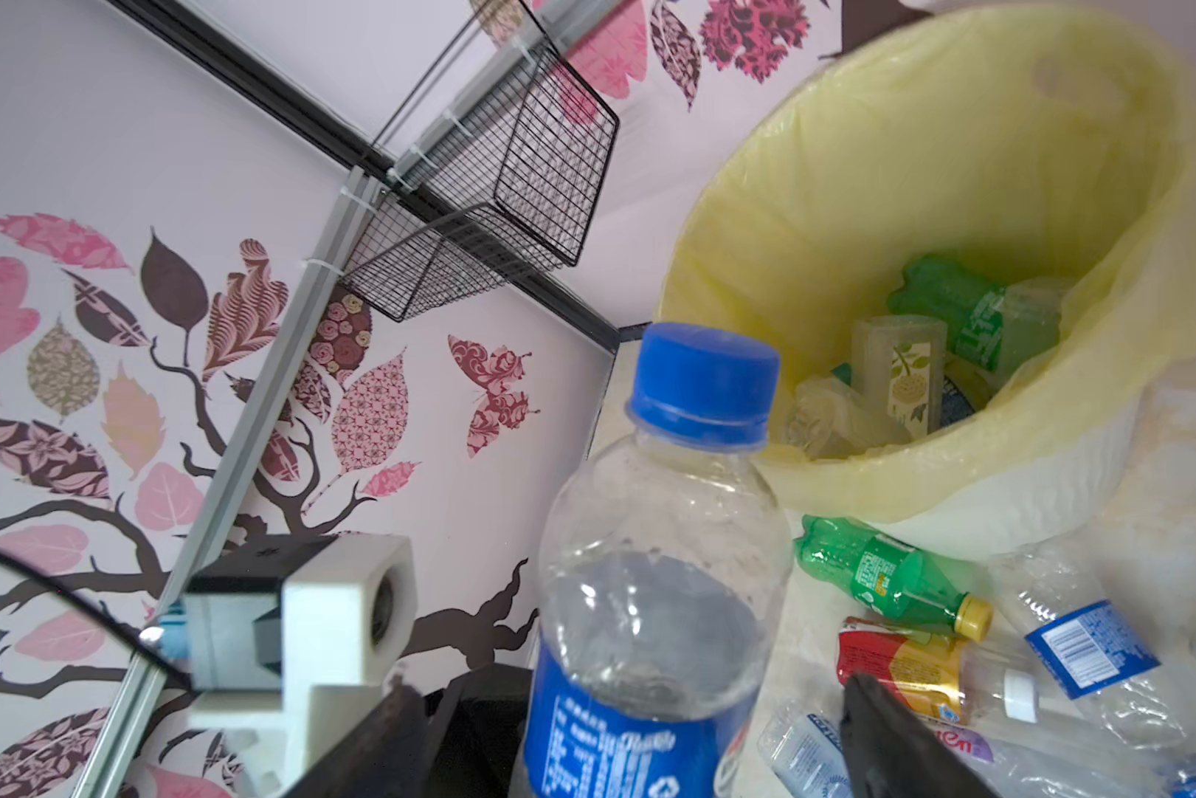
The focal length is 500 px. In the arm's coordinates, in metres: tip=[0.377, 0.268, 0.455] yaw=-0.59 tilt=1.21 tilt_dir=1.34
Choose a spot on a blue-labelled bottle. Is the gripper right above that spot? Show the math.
Blue-labelled bottle: at (664, 548)
Spot straight below the gripper: (679, 712)
Offset right in the image ≈ 0.010 m, ignoring height (the point only appears left of the landing spot because of the viewpoint)
Offset up in the image ≈ 0.027 m
Image right, in the arm's axes = (cos(yaw), sin(yaw)) = (cos(-0.59), sin(-0.59)) = (0.831, -0.556)
Image up, in the arm's axes = (-sin(yaw), cos(yaw)) = (0.556, 0.831)
Move = offset right × image right + offset up × image up = 0.010 × (0.831, -0.556) + 0.027 × (0.556, 0.831) = (0.023, 0.017) m
Goal = tip + move = (0.377, 0.268) + (0.023, 0.017) = (0.400, 0.285) m
Length of the move = √(0.023² + 0.017²) = 0.029 m
Lined up (within 0.02 m)? 0.029 ≥ 0.02, so no
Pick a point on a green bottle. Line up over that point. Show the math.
Green bottle: at (881, 570)
Spot straight below the gripper: (679, 712)
Offset right in the image ≈ -0.047 m, ignoring height (the point only appears right of the landing spot because of the viewpoint)
Offset up in the image ≈ 0.126 m
Image right, in the arm's axes = (cos(yaw), sin(yaw)) = (cos(-0.59), sin(-0.59)) = (0.831, -0.556)
Image up, in the arm's axes = (-sin(yaw), cos(yaw)) = (0.556, 0.831)
Move = offset right × image right + offset up × image up = -0.047 × (0.831, -0.556) + 0.126 × (0.556, 0.831) = (0.031, 0.131) m
Goal = tip + move = (0.377, 0.268) + (0.031, 0.131) = (0.408, 0.399) m
Length of the move = √(0.031² + 0.131²) = 0.135 m
Lined up before moving (within 0.02 m)? 0.135 ≥ 0.02, so no
